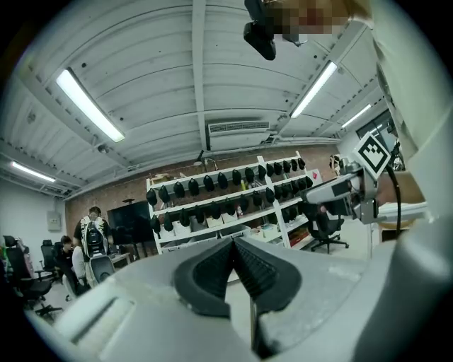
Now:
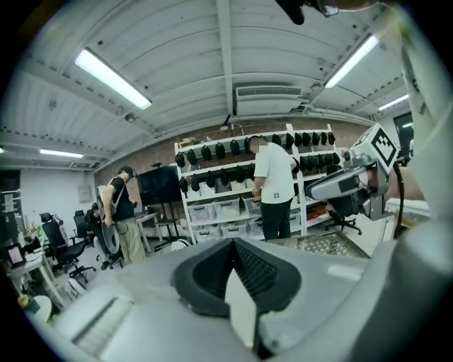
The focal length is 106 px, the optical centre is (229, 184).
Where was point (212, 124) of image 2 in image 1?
[186, 159]
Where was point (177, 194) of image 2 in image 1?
[150, 233]
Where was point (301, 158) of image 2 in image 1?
[275, 186]
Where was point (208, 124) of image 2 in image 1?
[182, 159]
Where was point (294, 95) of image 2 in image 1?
[263, 128]
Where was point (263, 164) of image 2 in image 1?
moved
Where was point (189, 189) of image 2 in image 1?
[162, 229]
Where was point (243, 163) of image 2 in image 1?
[218, 198]
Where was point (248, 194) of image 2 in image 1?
[227, 230]
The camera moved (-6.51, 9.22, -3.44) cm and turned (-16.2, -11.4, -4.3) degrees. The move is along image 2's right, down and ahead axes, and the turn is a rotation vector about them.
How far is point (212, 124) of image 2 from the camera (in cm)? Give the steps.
In image 1: (186, 159)
Lens distortion: too large to triangulate
Depth ≈ 216.7 cm
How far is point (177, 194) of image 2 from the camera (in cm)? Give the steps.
In image 1: (150, 233)
Lens distortion: too large to triangulate
Depth ≈ 186.8 cm
